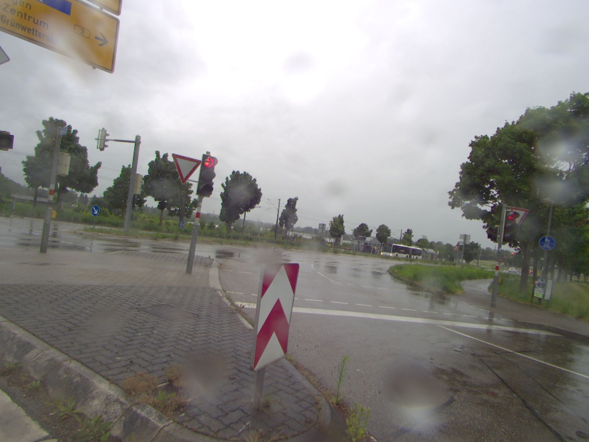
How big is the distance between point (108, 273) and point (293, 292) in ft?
15.2

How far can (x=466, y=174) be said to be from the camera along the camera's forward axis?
19082 mm

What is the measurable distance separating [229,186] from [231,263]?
1411 inches

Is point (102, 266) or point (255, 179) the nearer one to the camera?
point (102, 266)

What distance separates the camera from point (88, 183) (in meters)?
38.7

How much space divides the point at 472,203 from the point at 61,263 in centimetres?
1990

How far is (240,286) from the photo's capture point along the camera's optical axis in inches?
386

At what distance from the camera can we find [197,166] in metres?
10.2

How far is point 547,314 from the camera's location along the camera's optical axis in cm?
1333

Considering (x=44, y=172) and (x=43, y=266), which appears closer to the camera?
(x=43, y=266)

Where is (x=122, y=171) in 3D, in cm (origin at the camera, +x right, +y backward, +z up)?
(-2666, -5682, 736)

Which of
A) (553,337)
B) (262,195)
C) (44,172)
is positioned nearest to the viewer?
(553,337)

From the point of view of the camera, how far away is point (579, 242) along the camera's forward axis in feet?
99.0

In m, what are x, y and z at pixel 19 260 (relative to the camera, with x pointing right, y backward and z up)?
(-6.46, -8.58, -0.89)

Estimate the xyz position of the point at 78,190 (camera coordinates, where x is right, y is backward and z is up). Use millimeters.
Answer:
(-22722, -38481, 3064)

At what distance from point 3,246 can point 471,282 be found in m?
25.3

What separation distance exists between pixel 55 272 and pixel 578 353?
11082 mm

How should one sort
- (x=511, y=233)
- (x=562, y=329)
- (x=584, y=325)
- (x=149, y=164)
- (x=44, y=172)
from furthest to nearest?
(x=149, y=164), (x=44, y=172), (x=511, y=233), (x=584, y=325), (x=562, y=329)

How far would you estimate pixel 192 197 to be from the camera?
62.5 m

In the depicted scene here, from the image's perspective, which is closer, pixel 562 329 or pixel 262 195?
pixel 562 329

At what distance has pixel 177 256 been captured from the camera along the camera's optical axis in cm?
1322

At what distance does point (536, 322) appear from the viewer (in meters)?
10.6

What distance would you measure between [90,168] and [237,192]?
1780 cm
